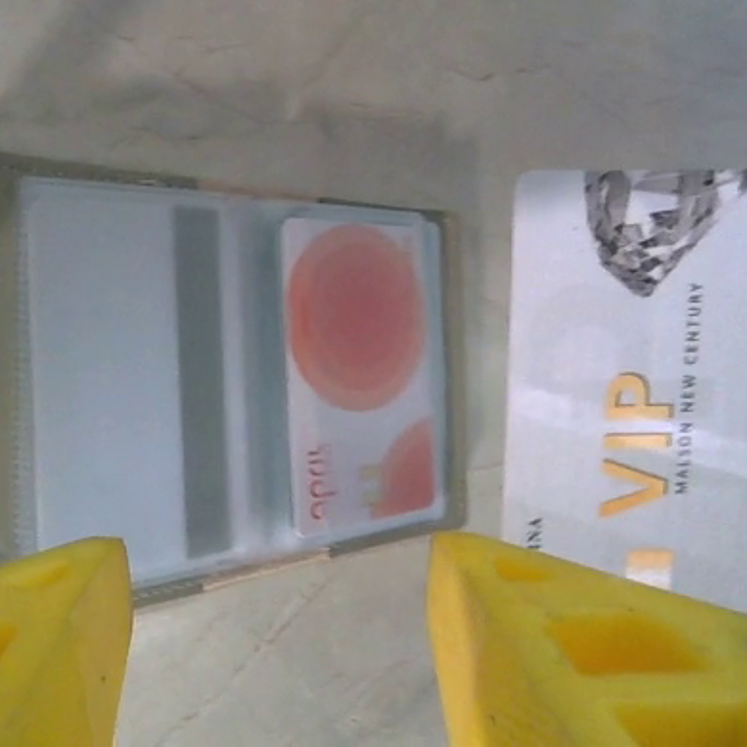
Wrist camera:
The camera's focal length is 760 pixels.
Operator: To retreat from the whitish-grey credit card at pixel (x=656, y=385), should a gripper at the image's centre head right or left in the picture?
Robot: left
Operator: If the camera were focused on the whitish-grey credit card at pixel (x=656, y=385), would switching to the reddish-pink credit card at pixel (x=362, y=374) mean focusing nearer?
Robot: no
Operator: After img = np.fliplr(img), which side of the reddish-pink credit card at pixel (x=362, y=374) is the whitish-grey credit card at pixel (x=656, y=385) on, left or right?
Robot: left
Operator: Subtracting the camera distance of the whitish-grey credit card at pixel (x=656, y=385) from that of the reddish-pink credit card at pixel (x=362, y=374), is the result negative or positive?
Robot: positive
